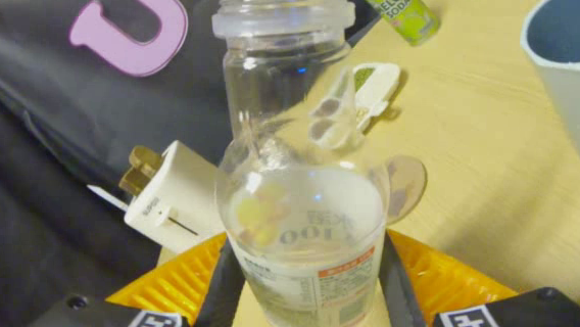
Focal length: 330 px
The depth at the spot at column 471, row 306 is 8.5 centimetres.
Ranking the spot at column 409, row 231 and the spot at column 101, row 32 by depth, the farther comes out as the spot at column 101, row 32.
The estimated depth of the spot at column 195, row 324 from the camera is 8.7 centimetres.
The distance from the spot at column 496, row 86 to the spot at column 550, row 239 is 18.7 centimetres.
The estimated depth of the spot at column 496, row 86 from the camera is 27.4 centimetres.
The spot at column 550, row 239 has a depth from the camera of 16.3 centimetres.
The spot at column 210, row 27 has a depth from the camera of 67.7 centimetres.
